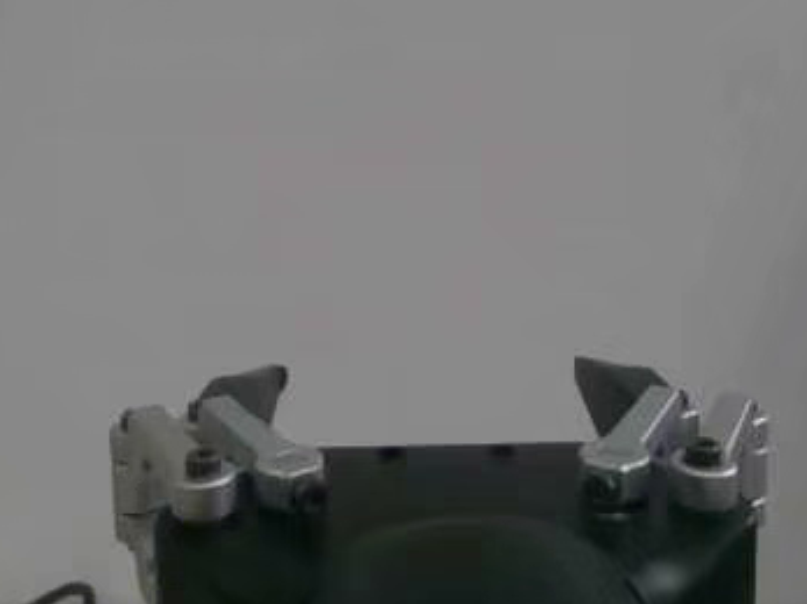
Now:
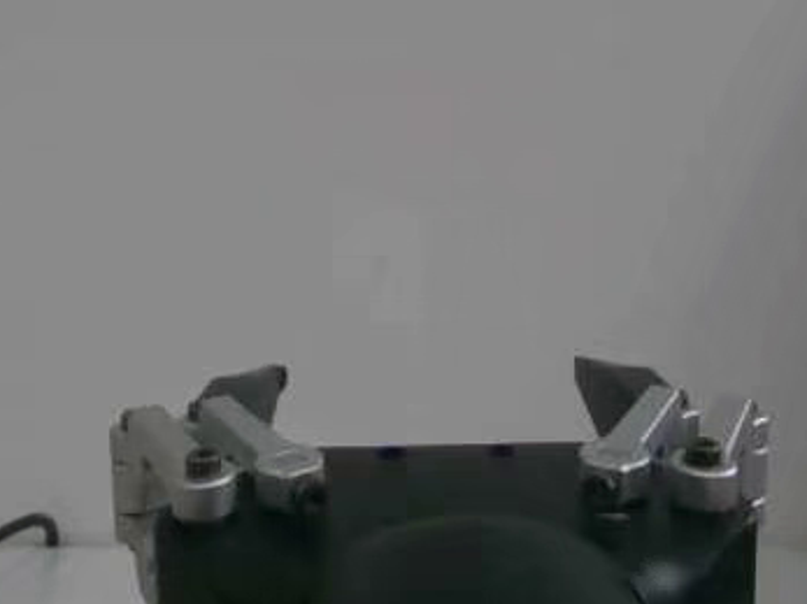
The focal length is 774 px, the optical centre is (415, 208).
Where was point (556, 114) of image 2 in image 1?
[596, 181]
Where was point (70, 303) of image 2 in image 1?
[111, 369]
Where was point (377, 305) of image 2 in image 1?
[415, 374]
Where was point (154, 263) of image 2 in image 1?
[193, 331]
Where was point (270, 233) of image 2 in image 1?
[308, 301]
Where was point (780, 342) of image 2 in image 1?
out of view
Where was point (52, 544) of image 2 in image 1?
out of view
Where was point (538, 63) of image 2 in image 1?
[577, 130]
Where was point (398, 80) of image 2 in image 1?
[437, 147]
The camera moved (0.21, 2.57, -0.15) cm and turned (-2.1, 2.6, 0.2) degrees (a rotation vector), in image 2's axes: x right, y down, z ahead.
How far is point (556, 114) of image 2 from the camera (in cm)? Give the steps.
Same point in image 1: (596, 181)
Lens distortion: small
With the camera's turn undone = (596, 181) rotated by (2.1, -2.6, -0.2) degrees = (559, 152)
Shift in y = 152 − 114 = 38 px
Pixels from centre = 152 − 208 = -56 px
Depth = (focal length × move down − pixels from centre × move ahead) / shift = (774 × 2.57 − (-56) × (-0.15)) / 38 = (1989.18 − 8.4) / 38 = 1980.78 / 38 = 52.1 cm
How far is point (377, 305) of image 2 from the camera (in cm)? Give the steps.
Same point in image 1: (415, 374)
Lens distortion: small
With the camera's turn undone = (415, 374) rotated by (2.1, -2.6, -0.2) degrees = (381, 345)
Shift in y = 345 − 305 = 40 px
Pixels from centre = 345 − 208 = 137 px
Depth = (focal length × move down − pixels from centre × move ahead) / shift = (774 × 2.57 − 137 × (-0.15)) / 40 = (1989.18 − (-20.55)) / 40 = 2009.73 / 40 = 50.2 cm
